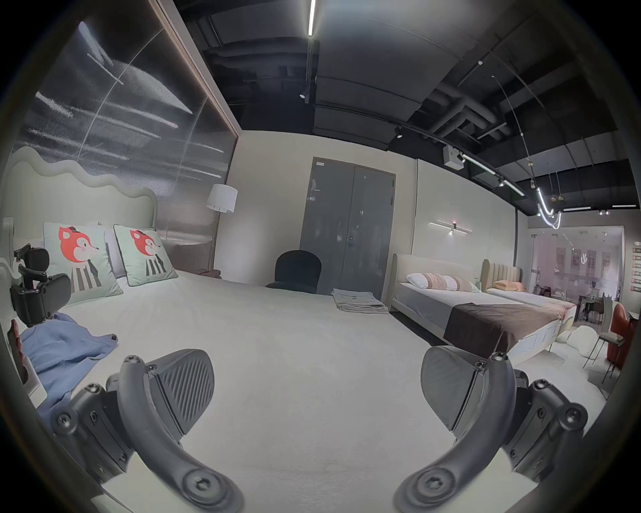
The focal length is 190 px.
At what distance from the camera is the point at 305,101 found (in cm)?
181.2

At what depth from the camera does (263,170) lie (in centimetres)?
274.5

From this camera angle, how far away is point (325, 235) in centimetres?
289.0

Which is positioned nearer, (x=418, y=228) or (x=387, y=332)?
(x=387, y=332)

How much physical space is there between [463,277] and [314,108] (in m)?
3.756

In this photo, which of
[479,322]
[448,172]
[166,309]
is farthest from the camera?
[448,172]

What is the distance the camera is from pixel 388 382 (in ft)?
1.362

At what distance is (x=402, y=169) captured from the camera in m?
2.947

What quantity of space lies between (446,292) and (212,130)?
12.730 feet

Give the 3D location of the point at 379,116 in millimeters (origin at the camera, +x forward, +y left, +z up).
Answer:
(2026, -793, 1896)

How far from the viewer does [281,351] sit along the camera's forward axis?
1.706 feet

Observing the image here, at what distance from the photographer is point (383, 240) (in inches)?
117.17

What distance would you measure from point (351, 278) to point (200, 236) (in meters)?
2.323

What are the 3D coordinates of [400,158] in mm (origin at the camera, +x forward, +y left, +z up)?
(2936, -1446, 1778)

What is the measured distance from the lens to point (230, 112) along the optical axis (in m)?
2.072

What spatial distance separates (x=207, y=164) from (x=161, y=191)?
0.955m

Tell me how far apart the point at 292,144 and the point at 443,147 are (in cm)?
306.0

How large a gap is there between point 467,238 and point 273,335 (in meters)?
4.033

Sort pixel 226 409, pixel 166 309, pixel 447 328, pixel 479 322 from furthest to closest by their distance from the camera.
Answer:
pixel 447 328
pixel 479 322
pixel 166 309
pixel 226 409

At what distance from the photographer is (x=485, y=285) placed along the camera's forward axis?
2975mm

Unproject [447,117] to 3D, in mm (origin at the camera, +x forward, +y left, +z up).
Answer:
(2160, -2153, 2381)

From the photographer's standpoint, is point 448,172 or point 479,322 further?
point 448,172

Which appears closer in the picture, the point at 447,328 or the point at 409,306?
the point at 447,328
